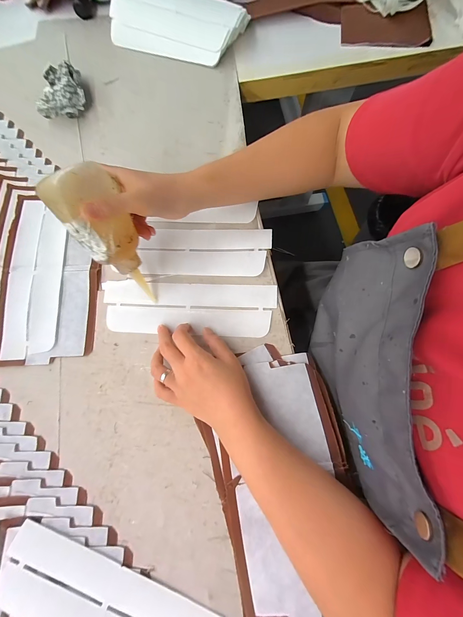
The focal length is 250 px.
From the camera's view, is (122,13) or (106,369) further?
(122,13)

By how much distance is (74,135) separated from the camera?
15.73 inches

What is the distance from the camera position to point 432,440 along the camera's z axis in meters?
0.155

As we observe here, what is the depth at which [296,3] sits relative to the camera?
0.431 metres

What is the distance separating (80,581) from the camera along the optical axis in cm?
25.0

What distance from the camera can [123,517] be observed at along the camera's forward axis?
0.894 ft

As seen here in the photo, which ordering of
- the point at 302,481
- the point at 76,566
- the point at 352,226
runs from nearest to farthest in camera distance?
the point at 302,481
the point at 76,566
the point at 352,226

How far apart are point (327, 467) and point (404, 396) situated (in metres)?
0.153

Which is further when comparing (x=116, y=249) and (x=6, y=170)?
(x=6, y=170)

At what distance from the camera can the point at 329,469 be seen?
25.6 cm

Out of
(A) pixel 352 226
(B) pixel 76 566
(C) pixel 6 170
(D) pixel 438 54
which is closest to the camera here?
(B) pixel 76 566

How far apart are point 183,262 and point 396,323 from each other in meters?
0.257

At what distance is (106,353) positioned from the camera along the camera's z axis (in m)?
0.316

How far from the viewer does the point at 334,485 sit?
233mm

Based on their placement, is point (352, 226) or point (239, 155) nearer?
point (239, 155)

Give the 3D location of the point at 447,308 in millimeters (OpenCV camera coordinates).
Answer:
(139, 0, 158)

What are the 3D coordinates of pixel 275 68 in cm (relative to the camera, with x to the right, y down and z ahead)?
(7.3, -40.3, 41.2)

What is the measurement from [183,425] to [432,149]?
0.346 m

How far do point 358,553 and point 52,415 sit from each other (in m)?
0.341

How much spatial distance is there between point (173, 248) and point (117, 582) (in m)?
0.379

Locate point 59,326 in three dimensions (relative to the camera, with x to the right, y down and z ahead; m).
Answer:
(-0.227, 0.023, 0.325)

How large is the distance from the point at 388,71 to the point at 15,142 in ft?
2.131

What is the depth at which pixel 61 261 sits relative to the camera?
0.338m
